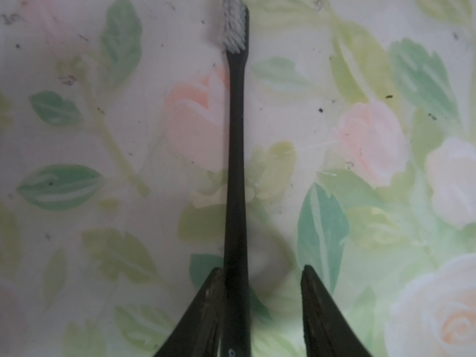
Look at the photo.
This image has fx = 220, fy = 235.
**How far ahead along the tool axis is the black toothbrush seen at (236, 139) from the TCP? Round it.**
0.03m

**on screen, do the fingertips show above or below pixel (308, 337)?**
above

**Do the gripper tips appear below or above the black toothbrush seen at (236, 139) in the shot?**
below

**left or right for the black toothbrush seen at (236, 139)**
left

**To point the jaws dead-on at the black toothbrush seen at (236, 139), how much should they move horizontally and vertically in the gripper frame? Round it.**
0.01m to the left, 0.05m up

